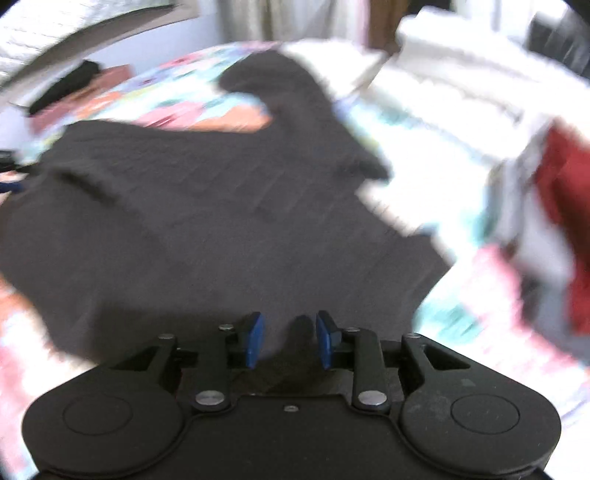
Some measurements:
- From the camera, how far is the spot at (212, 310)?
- The z-distance from the camera to the spot at (212, 310) is 16.4 centimetres.
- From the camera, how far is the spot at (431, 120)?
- The z-distance from the camera to the spot at (431, 120) is 33.9 centimetres.
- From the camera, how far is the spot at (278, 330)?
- The z-distance from the camera to the spot at (278, 330) is 15.6 centimetres.
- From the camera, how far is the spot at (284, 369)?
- The z-distance from the camera to the spot at (284, 369) is 14.7 centimetres.
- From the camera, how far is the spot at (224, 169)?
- The z-distance from the camera to the spot at (224, 169) is 26.5 centimetres.
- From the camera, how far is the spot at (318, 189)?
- The z-distance from the camera to the spot at (318, 189) is 24.8 centimetres.
